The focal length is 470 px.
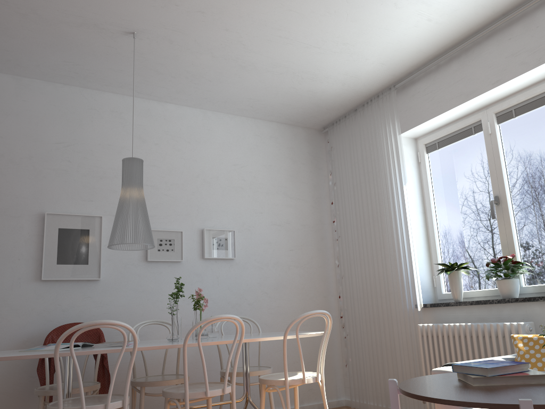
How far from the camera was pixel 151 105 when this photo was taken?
4362 millimetres

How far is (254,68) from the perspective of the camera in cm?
391

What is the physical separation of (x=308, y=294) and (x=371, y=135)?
1681mm

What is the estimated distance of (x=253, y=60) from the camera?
12.4ft

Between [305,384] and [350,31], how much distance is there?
10.4 feet

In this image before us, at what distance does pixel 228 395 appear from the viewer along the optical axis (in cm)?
413

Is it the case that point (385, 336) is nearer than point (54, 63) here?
No

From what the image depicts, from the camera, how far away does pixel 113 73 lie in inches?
152

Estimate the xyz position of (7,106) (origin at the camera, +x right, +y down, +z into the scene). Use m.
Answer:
(-2.11, -0.85, 3.75)

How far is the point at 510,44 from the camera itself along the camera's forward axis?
133 inches

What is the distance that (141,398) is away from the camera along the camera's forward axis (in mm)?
3125

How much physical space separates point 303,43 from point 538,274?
240 centimetres

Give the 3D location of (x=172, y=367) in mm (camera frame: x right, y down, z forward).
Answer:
(-839, 1291, 3948)

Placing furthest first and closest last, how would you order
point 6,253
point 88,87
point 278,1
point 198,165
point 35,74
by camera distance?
point 198,165 → point 88,87 → point 35,74 → point 6,253 → point 278,1

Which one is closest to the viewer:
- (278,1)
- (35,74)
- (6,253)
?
(278,1)

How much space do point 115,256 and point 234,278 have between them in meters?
1.10

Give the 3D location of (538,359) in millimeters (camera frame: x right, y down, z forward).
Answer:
(1332, 734, 2359)

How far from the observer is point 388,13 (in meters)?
3.27

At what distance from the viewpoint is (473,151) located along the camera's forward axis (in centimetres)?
388

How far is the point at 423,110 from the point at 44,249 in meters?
3.28

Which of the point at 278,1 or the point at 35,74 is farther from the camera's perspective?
the point at 35,74

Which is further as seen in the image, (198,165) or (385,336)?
(198,165)

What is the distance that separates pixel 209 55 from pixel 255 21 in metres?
0.55
